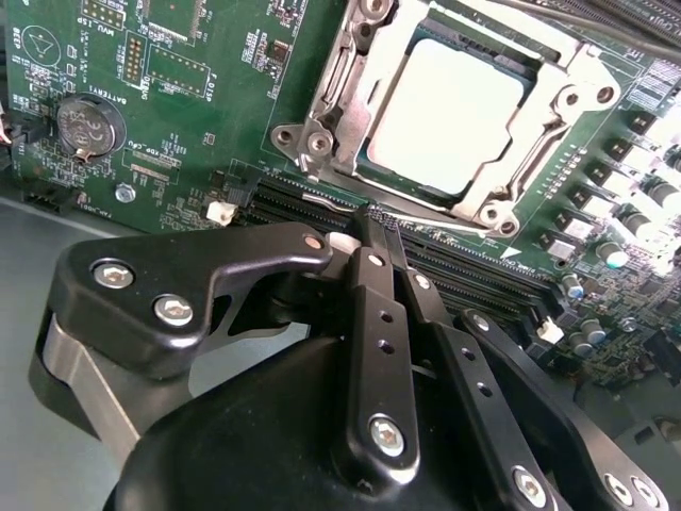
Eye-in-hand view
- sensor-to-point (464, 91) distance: 132 mm
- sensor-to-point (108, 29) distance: 135 mm
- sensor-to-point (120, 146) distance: 156 mm
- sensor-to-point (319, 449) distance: 67 mm
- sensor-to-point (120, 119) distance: 151 mm
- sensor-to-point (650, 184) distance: 156 mm
